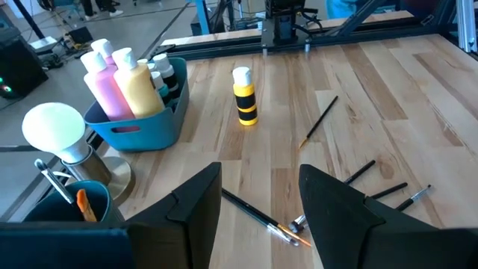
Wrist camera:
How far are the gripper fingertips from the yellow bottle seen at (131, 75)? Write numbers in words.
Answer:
two hundred ninety-seven millimetres
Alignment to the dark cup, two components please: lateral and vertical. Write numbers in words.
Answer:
left by one hundred ninety-one millimetres, down by ninety-one millimetres
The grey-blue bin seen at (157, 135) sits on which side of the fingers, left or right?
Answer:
left
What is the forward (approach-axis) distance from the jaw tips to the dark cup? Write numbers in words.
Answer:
ninety-seven millimetres
